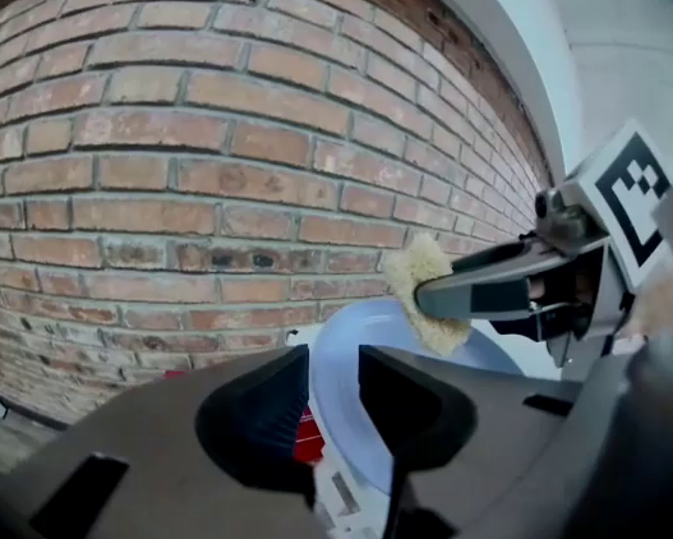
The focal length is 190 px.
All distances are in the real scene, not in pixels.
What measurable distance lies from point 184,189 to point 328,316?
13.70 inches

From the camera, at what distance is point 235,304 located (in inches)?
12.18

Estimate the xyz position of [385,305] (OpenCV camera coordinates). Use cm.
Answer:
(6.8, 5.2, 26.8)

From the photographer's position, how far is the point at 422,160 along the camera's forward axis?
1.127 ft

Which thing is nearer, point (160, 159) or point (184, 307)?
point (160, 159)

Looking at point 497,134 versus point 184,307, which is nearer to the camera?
point 184,307

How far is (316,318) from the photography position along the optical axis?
40.2 cm

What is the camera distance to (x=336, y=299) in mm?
403

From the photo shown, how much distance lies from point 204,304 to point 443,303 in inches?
13.25

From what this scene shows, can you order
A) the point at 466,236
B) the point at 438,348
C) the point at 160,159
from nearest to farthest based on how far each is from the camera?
1. the point at 438,348
2. the point at 160,159
3. the point at 466,236

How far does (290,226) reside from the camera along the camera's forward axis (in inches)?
11.46

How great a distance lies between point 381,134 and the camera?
28.4 cm

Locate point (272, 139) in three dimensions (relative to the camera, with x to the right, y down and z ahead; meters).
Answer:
(-0.088, -0.177, 0.223)

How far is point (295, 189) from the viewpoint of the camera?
0.882 feet

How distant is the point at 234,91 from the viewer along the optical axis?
17.1cm

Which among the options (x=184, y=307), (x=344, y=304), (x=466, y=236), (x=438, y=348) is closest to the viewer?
(x=438, y=348)

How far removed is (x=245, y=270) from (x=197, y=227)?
0.321 ft

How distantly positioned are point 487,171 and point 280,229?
0.632 m

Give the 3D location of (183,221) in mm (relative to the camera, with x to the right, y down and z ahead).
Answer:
(-212, -63, 218)

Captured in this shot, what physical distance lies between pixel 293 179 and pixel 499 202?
2.508 feet

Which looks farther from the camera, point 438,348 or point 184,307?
point 184,307

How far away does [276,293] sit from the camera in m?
0.335

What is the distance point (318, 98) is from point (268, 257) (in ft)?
0.841
